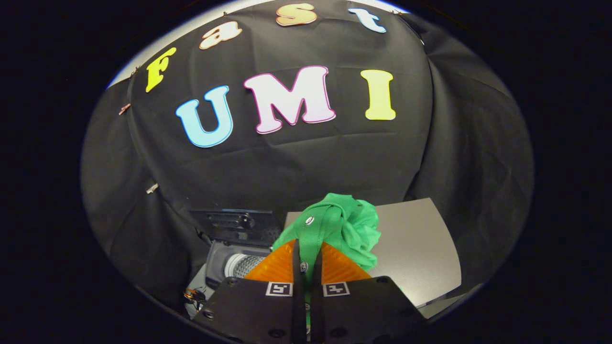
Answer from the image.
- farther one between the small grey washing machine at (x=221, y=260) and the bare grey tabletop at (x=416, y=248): small grey washing machine
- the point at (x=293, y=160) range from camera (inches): 29.9
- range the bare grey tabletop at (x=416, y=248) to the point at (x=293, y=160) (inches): 26.1
